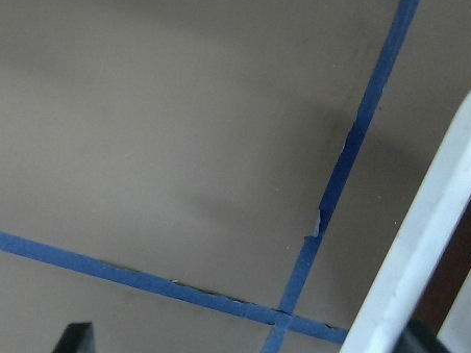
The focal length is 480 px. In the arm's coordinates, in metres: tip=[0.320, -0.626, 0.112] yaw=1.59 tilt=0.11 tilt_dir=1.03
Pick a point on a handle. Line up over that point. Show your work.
Handle: at (428, 247)
Where the gripper would land: (204, 226)
Offset right in the image ≈ 0.052 m
Offset up in the image ≈ 0.034 m, ignoring height (the point only appears below the landing spot because of the viewpoint)
Image right, in the arm's axes = (cos(yaw), sin(yaw)) = (cos(1.59), sin(1.59)) = (-0.019, 1.000)
Image up, in the arm's axes = (-sin(yaw), cos(yaw)) = (-1.000, -0.019)
Move = offset right * image right + offset up * image up = 0.052 * (-0.019, 1.000) + 0.034 * (-1.000, -0.019) = (-0.035, 0.051) m
Goal = tip + move = (0.320, -0.626) + (-0.035, 0.051) = (0.285, -0.575) m
Length of the move = sqrt((-0.035)^2 + 0.051^2) = 0.062 m
Already lined up (within 0.02 m)? 0.062 >= 0.02, so no
